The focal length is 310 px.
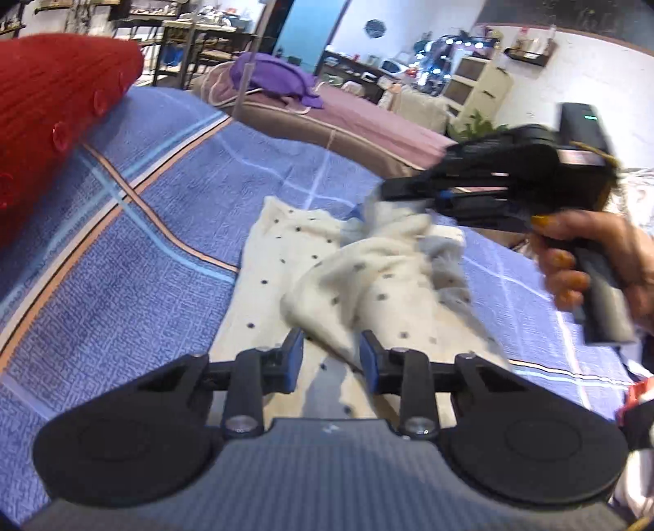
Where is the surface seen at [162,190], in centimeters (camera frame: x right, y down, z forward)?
(-13.2, -5.8, 20.8)

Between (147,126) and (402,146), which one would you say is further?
(402,146)

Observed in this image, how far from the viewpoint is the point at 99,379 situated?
116 mm

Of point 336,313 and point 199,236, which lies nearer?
point 336,313

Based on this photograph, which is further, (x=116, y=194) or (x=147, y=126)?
(x=147, y=126)

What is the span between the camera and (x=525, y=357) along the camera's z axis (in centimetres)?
27.3

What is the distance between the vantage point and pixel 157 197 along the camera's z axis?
20.2 cm

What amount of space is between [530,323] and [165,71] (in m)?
3.73

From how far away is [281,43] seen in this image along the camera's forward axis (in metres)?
3.74

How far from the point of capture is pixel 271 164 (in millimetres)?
327

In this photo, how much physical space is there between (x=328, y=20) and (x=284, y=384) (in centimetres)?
503.6

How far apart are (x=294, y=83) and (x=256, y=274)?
26.95 inches

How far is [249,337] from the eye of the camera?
0.548 feet

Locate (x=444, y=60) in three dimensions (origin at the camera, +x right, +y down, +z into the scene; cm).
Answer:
(134.1, -238.8, 277.9)

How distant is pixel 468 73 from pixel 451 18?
6.422ft

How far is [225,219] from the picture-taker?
245 mm

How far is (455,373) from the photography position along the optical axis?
0.09m

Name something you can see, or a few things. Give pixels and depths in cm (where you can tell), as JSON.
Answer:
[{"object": "blue checked bedspread", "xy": [123, 286], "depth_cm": 15.4}, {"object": "red knitted cardigan", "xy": [49, 123]}, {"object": "cream dotted garment", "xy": [311, 262]}, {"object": "purple cloth", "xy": [274, 74], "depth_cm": 67.7}]
